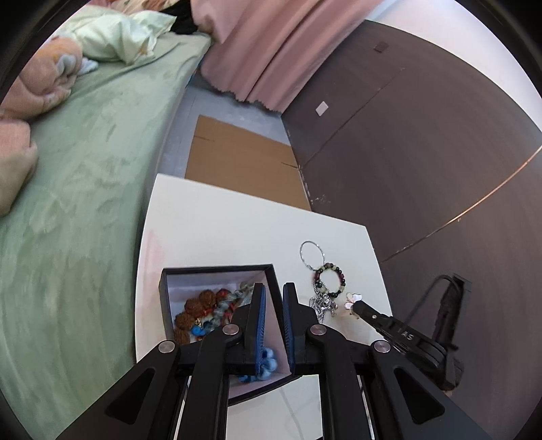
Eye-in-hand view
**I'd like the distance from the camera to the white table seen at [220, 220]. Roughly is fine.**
Approx. 261 mm.

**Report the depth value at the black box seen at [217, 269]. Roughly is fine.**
Approx. 172 mm.

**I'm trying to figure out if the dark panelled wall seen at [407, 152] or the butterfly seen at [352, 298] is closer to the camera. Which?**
The butterfly.

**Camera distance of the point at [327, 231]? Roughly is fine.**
Approx. 374 mm.

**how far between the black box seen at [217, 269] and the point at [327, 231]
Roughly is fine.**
Approx. 253 mm.

